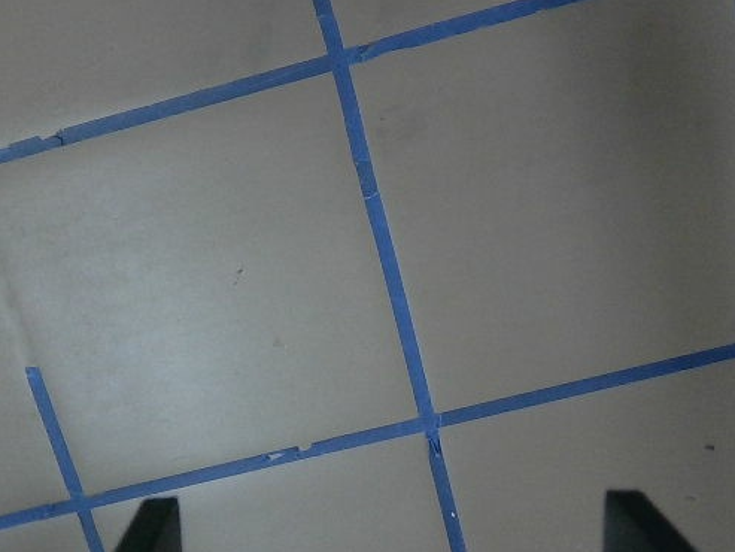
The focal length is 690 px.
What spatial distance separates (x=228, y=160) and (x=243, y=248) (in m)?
0.056

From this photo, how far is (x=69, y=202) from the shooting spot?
1.407 feet

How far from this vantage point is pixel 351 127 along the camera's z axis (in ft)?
1.383

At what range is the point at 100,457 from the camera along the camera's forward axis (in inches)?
18.40

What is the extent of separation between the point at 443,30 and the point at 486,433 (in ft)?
0.853

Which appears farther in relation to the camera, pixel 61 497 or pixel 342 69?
pixel 61 497

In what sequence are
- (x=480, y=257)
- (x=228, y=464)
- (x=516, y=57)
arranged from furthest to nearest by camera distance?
(x=228, y=464) → (x=480, y=257) → (x=516, y=57)

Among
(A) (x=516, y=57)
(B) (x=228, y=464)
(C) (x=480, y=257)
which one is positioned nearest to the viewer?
(A) (x=516, y=57)

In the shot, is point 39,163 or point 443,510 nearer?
point 39,163

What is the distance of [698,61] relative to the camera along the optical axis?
41.5 cm

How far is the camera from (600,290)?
0.445 meters

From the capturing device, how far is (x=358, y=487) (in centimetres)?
47.4

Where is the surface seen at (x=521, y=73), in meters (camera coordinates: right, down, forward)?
(0.092, -0.122, 0.415)

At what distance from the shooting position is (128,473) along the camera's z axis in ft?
1.542

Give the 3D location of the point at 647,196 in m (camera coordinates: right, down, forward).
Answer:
(0.173, -0.050, 0.432)

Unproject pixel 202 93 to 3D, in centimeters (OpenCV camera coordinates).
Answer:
(-10.1, -11.2, 41.6)

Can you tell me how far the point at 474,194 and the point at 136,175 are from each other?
21.2 centimetres

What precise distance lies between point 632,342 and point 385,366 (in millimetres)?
160

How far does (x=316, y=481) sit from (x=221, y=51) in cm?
28.7

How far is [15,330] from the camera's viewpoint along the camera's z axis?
44.7 centimetres

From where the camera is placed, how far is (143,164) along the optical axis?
0.425 metres

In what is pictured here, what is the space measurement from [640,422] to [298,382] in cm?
22.7
